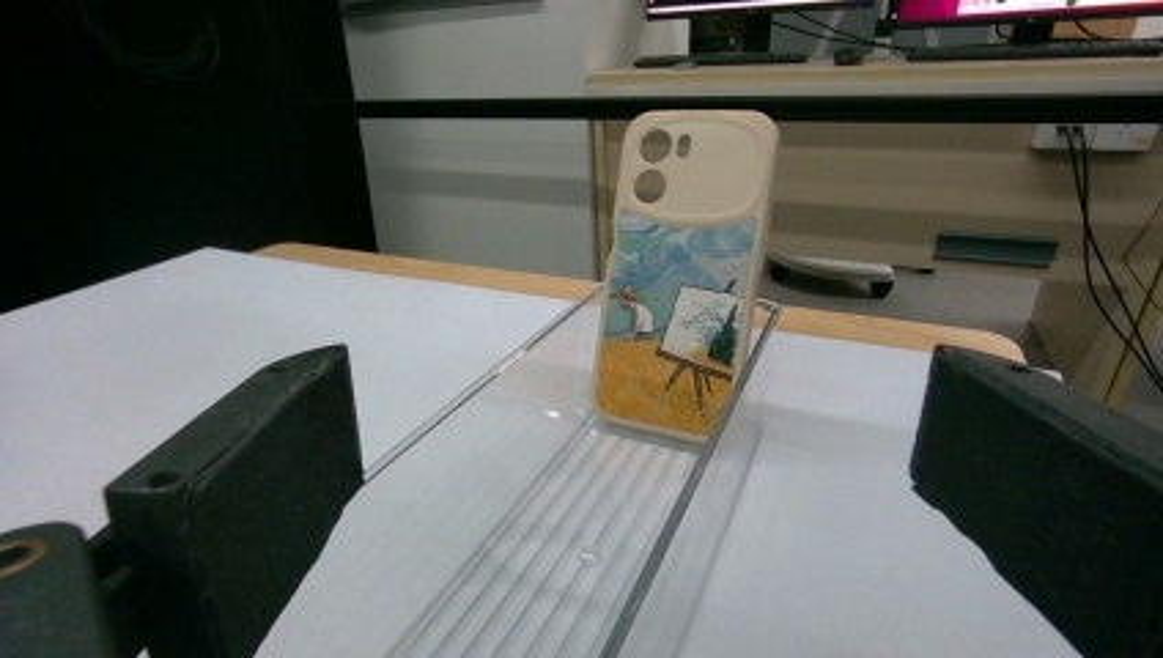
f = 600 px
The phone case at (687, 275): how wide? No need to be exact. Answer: 8 cm
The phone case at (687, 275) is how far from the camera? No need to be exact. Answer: 30 cm
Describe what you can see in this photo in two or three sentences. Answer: A phone case with a painted picture on it stands upright in a long, clear plastic tray on a table with a white covering. Two dark gripper jaws are visible on either side of the tray. Behind the table are a desk with monitors, some cables and a power socket.
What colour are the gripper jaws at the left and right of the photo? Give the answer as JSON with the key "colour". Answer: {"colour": "black"}
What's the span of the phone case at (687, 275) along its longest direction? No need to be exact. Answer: 17 cm
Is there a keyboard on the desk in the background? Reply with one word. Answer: Yes
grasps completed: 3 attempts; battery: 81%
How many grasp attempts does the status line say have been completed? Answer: The status line says 3 attempts have been completed.
